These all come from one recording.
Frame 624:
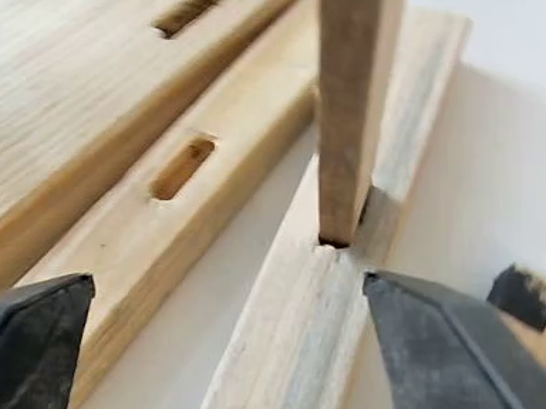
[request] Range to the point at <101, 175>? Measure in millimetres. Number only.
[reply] 153
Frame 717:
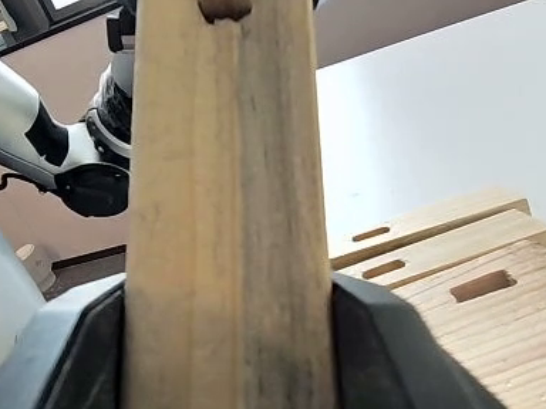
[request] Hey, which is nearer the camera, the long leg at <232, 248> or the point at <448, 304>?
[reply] long leg at <232, 248>
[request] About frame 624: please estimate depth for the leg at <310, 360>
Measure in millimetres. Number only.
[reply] 109
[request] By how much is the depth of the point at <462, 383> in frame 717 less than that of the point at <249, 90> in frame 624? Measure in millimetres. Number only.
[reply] 109
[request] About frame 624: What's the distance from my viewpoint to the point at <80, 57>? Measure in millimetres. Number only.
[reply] 171
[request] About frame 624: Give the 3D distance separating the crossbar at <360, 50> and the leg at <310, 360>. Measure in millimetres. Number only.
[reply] 73
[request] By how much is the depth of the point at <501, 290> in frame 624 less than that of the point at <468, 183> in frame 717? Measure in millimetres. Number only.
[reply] 263
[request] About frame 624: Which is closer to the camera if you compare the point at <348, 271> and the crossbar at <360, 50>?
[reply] crossbar at <360, 50>
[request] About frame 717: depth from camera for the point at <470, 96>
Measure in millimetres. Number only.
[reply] 535
